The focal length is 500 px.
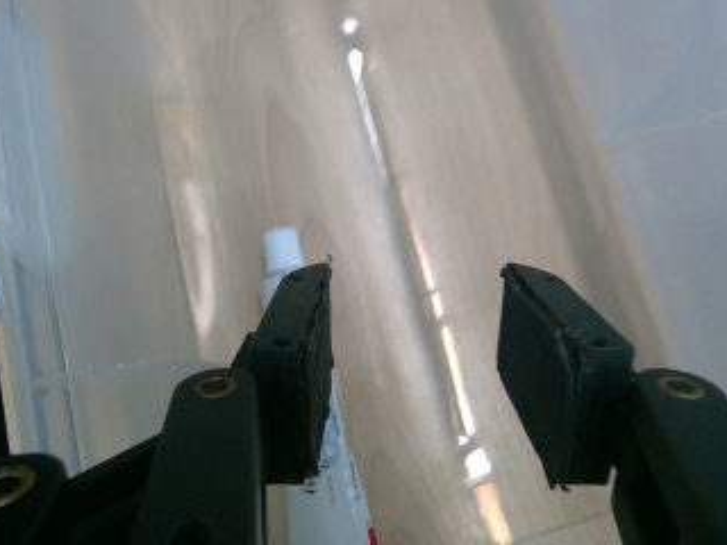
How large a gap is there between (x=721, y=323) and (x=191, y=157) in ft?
0.778

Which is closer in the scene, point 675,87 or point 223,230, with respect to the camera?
point 223,230

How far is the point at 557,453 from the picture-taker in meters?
0.075

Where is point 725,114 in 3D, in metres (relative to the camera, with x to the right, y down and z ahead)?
(0.171, -0.075, 0.227)

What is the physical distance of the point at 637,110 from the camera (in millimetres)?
225

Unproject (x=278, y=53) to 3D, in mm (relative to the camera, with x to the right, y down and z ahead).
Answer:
(-38, -98, 221)

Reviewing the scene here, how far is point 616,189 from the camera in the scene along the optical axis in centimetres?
21.7

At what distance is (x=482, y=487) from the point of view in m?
0.191

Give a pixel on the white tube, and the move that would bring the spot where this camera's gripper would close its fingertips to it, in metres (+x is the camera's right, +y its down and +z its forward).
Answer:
[285,255], offset (-0.043, -0.013, 0.084)

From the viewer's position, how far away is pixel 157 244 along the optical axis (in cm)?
20.2

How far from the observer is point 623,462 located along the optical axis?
0.069m

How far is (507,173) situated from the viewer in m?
0.216

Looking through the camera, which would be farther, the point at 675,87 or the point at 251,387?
the point at 675,87

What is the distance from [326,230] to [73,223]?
10.2cm

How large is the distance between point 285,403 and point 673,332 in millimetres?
194

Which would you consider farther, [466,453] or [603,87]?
[603,87]

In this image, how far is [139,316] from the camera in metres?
0.196

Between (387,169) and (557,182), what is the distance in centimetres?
7.6
